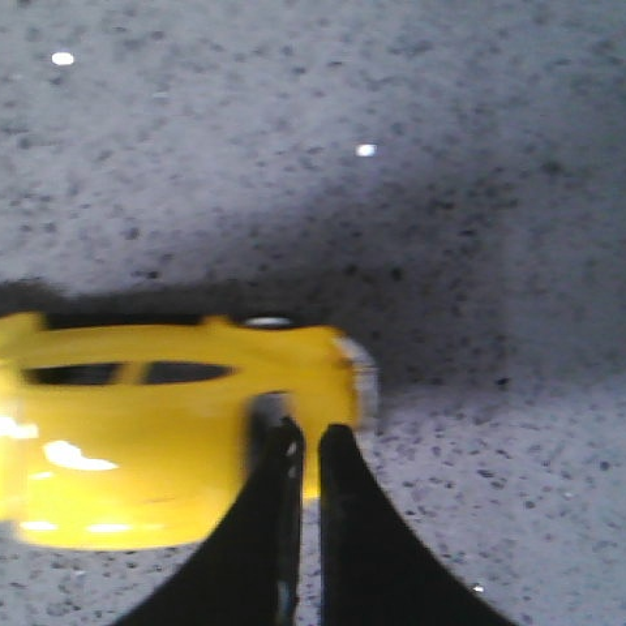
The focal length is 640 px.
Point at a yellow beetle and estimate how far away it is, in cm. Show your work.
Pixel: (104, 437)
Endpoints: (126, 547), (129, 323)
Apparent span = sqrt((129 - 126)^2 + (547 - 323)^2) = 224 px
Real span ≈ 4.9 cm
Depth = focal length * real span / apparent span = 640 * 4.9 / 224 = 14.0 cm
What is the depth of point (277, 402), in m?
0.14
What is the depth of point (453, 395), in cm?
16.4
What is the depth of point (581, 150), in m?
0.15
